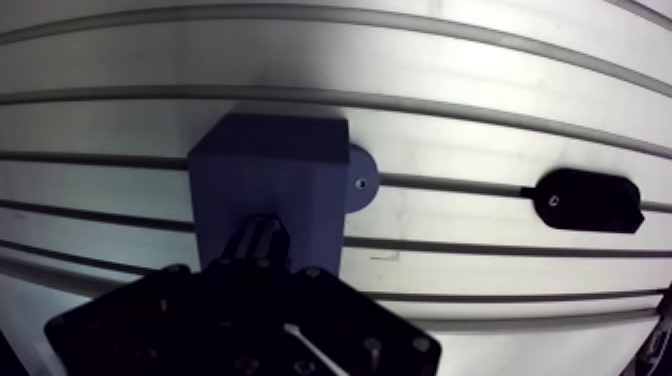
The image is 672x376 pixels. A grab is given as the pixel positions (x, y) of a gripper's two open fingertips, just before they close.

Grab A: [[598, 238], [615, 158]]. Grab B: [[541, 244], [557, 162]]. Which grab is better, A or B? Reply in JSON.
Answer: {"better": "A", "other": "slips"}

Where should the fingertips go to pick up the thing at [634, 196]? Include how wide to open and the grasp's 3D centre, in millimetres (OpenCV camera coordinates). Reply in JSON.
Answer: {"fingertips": [[585, 246], [608, 151]], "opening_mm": 82, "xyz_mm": [199, 3, 237]}

